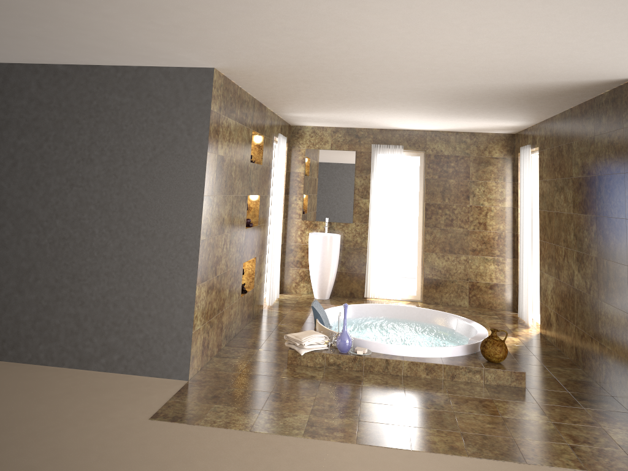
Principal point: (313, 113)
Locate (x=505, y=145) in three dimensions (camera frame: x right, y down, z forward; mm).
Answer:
(2814, 462, 7783)

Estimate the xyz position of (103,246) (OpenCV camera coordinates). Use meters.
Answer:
(-1.74, 1.10, 4.37)

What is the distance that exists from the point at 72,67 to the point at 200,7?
2250 millimetres

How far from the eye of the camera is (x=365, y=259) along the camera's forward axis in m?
7.79

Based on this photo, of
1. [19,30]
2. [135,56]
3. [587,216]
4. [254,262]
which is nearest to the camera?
[19,30]

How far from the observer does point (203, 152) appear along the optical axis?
4386 millimetres

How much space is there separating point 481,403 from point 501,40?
2726 millimetres

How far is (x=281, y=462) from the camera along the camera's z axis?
2973mm

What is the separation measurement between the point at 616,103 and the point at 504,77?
39.3 inches

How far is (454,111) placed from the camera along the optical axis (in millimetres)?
6114

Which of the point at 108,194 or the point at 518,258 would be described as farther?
the point at 518,258

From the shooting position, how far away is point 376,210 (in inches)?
308

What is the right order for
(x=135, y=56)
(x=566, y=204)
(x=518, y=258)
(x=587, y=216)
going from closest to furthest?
(x=135, y=56) → (x=587, y=216) → (x=566, y=204) → (x=518, y=258)

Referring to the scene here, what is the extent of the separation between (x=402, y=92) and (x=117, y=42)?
265 centimetres

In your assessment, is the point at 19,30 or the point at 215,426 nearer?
the point at 215,426

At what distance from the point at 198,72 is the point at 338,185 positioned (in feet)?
13.2

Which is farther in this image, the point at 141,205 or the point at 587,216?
the point at 587,216

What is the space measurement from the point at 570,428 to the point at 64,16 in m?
4.31

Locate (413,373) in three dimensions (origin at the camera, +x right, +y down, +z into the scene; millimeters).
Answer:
(841, 2210, 4503)

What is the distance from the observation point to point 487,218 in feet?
25.1

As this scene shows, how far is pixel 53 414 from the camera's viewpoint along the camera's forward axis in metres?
3.42

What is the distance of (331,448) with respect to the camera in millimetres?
3174

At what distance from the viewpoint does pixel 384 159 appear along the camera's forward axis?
26.1ft
